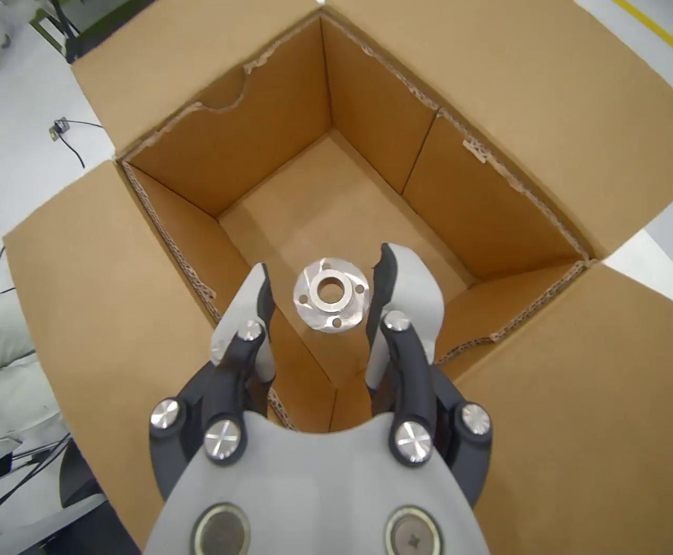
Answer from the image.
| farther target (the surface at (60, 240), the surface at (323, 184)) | the surface at (323, 184) |
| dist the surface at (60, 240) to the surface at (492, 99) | 0.35 m |
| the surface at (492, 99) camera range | 0.17 m |
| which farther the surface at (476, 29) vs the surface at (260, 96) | the surface at (260, 96) |
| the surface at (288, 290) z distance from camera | 0.33 m |
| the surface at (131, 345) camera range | 0.17 m |
